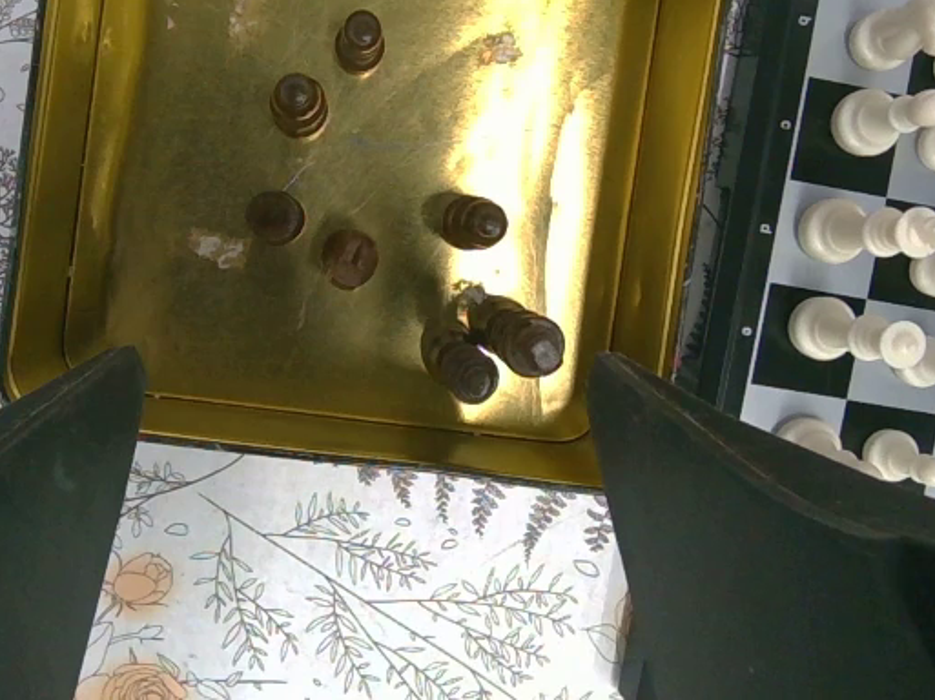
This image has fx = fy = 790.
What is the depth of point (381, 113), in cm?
23.8
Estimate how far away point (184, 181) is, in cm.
23.5
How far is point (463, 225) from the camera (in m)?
0.209
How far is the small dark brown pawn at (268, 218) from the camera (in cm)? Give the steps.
Actual size ≈ 1.6 cm
Edges: (246, 218), (305, 218)
Apparent size = 305 − 246 = 59 px
Distance from the camera = focal length × actual size ÷ apparent size = 790 × 1.6 ÷ 59 = 21.4 cm
